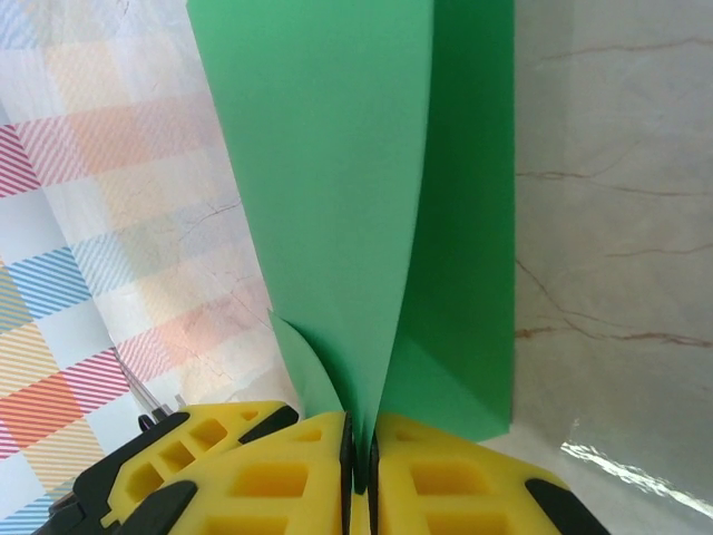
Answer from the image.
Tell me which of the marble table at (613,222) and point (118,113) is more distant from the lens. point (118,113)
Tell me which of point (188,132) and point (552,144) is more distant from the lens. point (188,132)
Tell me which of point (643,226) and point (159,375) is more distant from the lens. point (159,375)
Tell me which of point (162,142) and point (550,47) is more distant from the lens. point (162,142)
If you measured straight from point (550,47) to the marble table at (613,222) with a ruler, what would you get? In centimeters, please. 2.7
